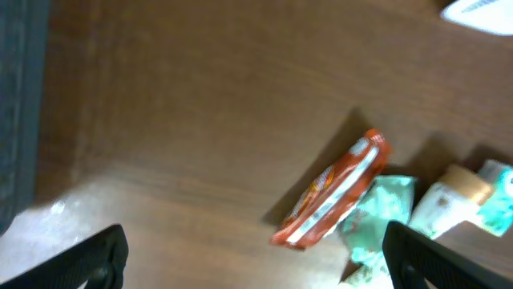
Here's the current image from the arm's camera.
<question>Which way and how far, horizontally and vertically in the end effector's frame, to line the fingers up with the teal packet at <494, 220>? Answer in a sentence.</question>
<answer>In the tool frame, pointing the fingers straight at the teal packet at <494, 220> calls for a shift of 28.1 centimetres to the right and 14.2 centimetres down.</answer>
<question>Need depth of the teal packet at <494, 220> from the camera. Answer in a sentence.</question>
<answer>From where the picture was taken, the teal packet at <494, 220> is about 30.5 centimetres away.</answer>
